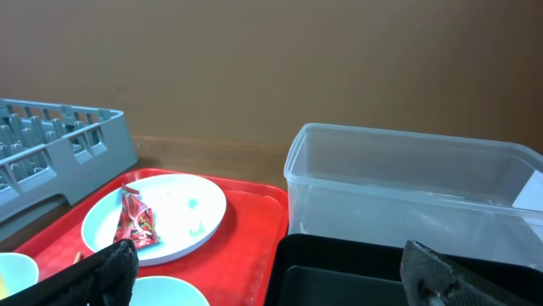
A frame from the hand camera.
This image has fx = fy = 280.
How far ahead, along the approach direction, is the plate near (185,199) from the gripper fingers?

Approx. 284 mm.

For the plate near (185,199), what's the left/right correction for the gripper?

About 131 mm to the left.

